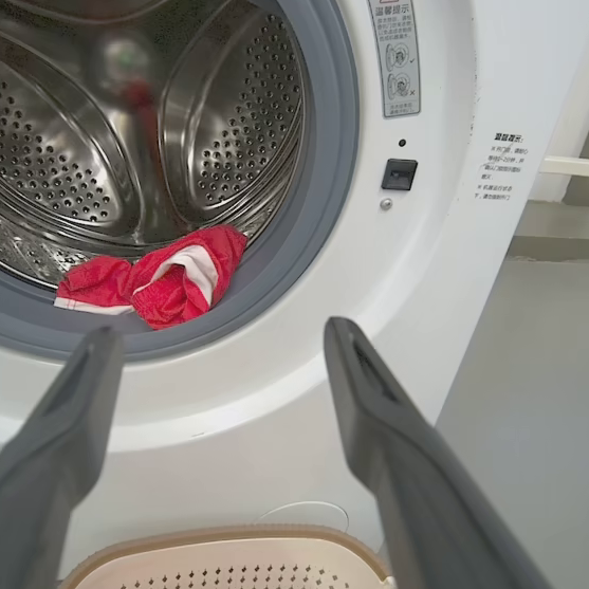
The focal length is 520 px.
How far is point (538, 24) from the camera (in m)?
0.286
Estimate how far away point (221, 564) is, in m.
0.430
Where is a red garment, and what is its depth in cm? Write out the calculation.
Pixel: (166, 289)
Edge pixels: (70, 308), (237, 264)
Size in the image = √((237 - 70)² + (308 - 264)²) = 173 px
True size ≈ 13.3 cm
Distance = focal length × true size / size in the image = 520 × 13.3 / 173 = 40.0 cm
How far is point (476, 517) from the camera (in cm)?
6.0
